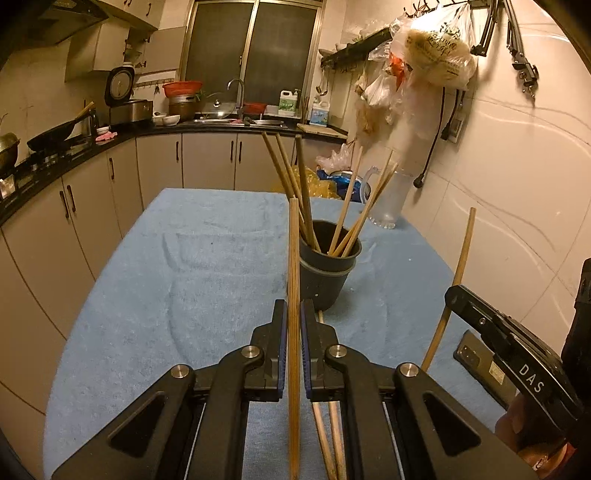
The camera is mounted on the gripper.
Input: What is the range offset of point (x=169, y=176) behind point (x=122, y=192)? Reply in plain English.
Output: 25.9 centimeters behind.
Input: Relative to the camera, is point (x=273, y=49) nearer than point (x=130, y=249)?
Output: no
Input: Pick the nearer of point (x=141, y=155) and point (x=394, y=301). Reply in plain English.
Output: The closer one is point (x=394, y=301).
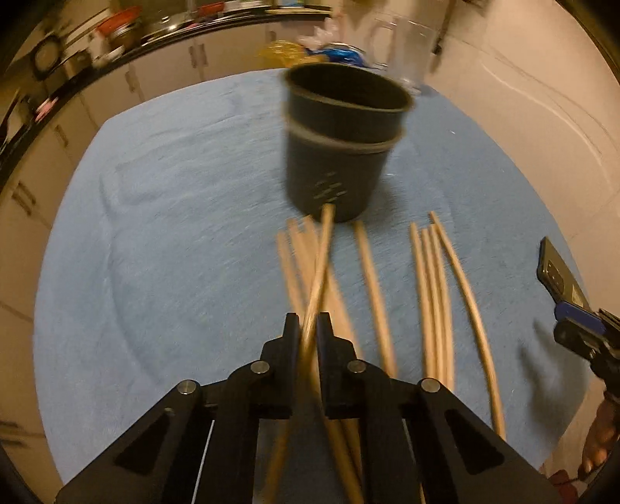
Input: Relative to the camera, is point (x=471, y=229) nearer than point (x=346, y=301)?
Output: no
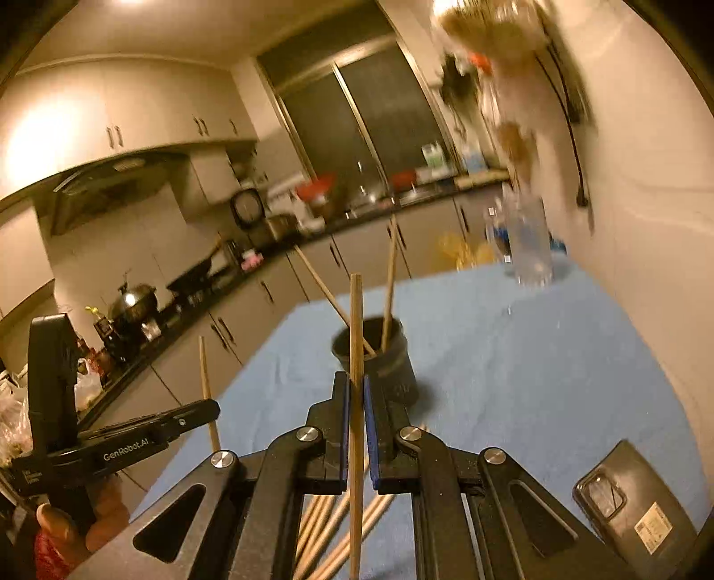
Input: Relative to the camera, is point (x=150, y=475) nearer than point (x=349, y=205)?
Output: yes
